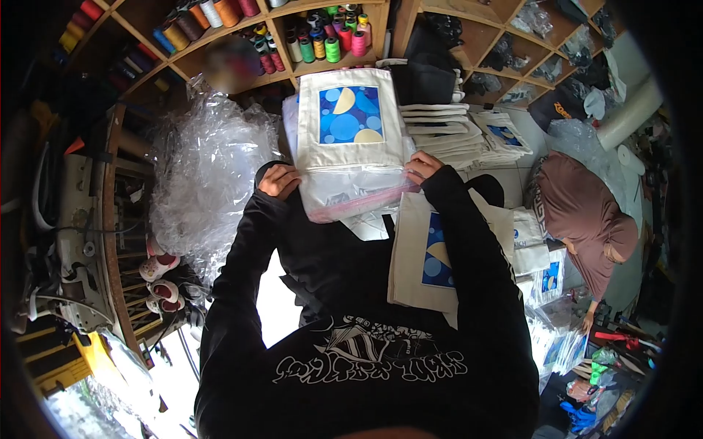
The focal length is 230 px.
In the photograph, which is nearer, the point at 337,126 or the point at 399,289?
the point at 399,289

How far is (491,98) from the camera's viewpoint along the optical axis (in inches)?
37.09

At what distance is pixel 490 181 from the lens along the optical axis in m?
0.48

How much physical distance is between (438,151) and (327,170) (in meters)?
0.47

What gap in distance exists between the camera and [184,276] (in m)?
0.86

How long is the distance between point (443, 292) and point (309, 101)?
547 mm

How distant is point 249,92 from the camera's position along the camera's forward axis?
982mm

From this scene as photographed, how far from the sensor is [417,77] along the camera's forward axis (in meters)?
0.61

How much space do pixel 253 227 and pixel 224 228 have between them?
262mm

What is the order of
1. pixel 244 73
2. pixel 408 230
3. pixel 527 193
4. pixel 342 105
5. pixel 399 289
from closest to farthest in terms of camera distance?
pixel 399 289 < pixel 408 230 < pixel 342 105 < pixel 244 73 < pixel 527 193

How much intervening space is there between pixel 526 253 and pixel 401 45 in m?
0.89

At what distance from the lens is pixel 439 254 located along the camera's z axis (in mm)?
423

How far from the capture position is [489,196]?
1.534 ft

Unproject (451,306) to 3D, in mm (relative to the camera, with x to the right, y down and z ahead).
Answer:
(234, 176, 402)

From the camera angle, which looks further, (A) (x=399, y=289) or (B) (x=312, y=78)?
(B) (x=312, y=78)

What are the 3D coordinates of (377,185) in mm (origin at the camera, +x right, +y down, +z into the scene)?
(94, -87, 528)

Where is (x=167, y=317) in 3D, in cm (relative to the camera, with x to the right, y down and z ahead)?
(-89.0, 50.2, 83.4)

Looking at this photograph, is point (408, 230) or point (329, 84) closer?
point (408, 230)

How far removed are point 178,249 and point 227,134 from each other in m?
0.49

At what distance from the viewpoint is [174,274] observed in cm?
83.1

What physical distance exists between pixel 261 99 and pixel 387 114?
0.78 meters

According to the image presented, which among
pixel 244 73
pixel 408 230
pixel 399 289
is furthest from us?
pixel 244 73

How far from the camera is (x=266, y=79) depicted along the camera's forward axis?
0.70m
